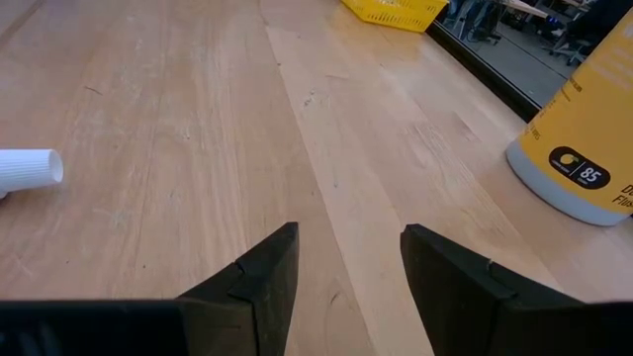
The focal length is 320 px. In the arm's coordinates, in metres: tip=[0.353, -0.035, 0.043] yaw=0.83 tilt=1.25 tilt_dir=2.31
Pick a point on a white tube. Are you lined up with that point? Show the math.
White tube: pixel (32, 167)
Spot straight below the gripper: (310, 311)
Gap right in the picture ≈ -0.125 m
Gap up in the picture ≈ 0.031 m
Picture right, in the arm's axes = (cos(yaw), sin(yaw)) = (cos(0.83), sin(0.83)) = (0.675, 0.738)
Picture up, in the arm's axes = (-sin(yaw), cos(yaw)) = (-0.738, 0.675)
Move = gap right × picture right + gap up × picture up = -0.125 × (0.675, 0.738) + 0.031 × (-0.738, 0.675) = (-0.107, -0.071) m
New position = tip + move = (0.353, -0.035) + (-0.107, -0.071) = (0.246, -0.106) m
Length of the move = √((-0.107)² + (-0.071)²) = 0.128 m
Lined up (within 0.02 m)? 0.128 ≥ 0.02, so no
